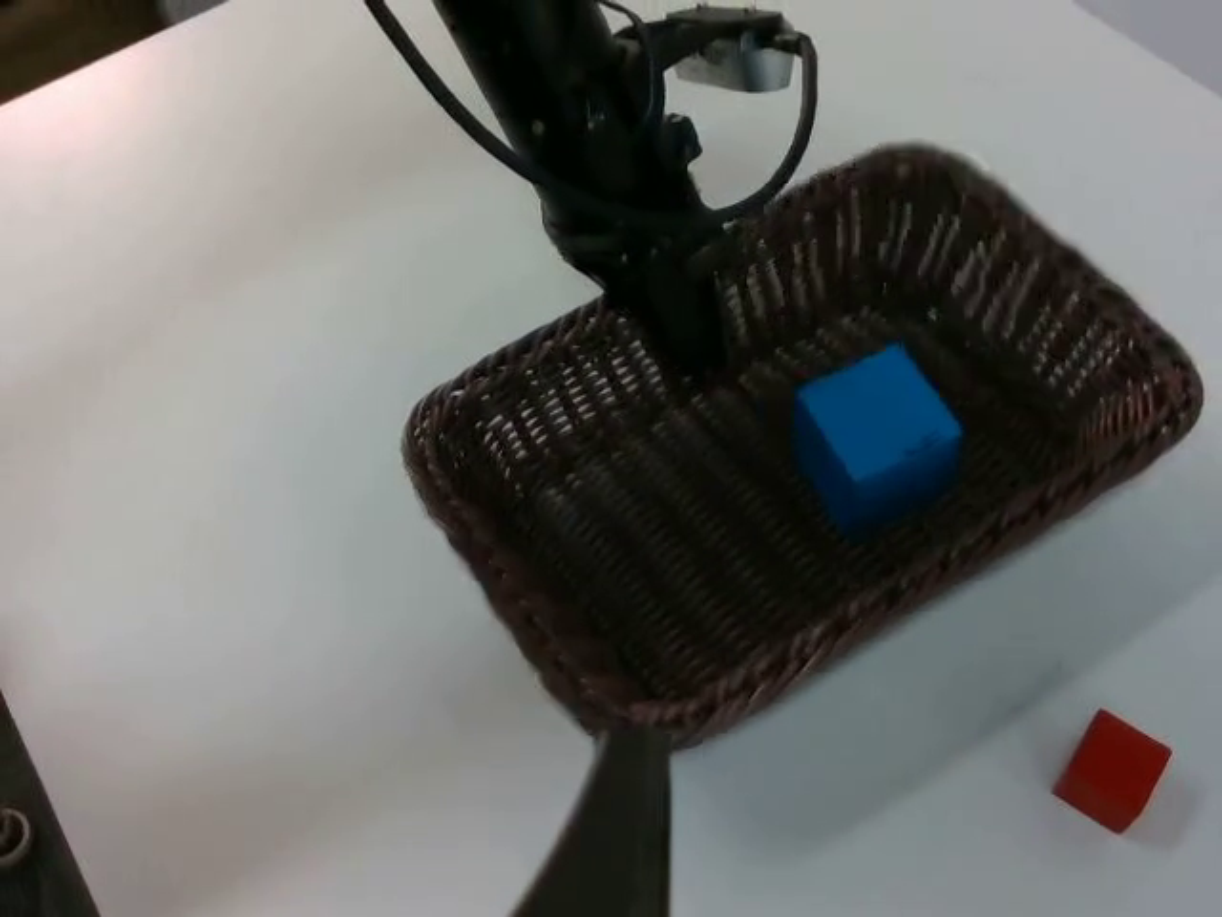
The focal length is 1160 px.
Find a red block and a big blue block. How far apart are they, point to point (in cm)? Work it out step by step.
Red block: pixel (1114, 772), depth ≈ 43.4 cm
Big blue block: pixel (875, 434), depth ≈ 47.3 cm
Offset in the image plane ≈ 14.9 cm
Depth offset = 47.3 - 43.4 = 3.9 cm
Straight-line distance = sqrt(offset in the image plane^2 + depth offset^2) = sqrt(14.9^2 + 3.9^2) = 15.4 cm
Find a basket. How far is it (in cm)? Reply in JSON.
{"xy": [638, 526], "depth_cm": 52.2}
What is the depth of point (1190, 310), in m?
0.583
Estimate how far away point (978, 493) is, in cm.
52.1
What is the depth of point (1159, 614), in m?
0.496
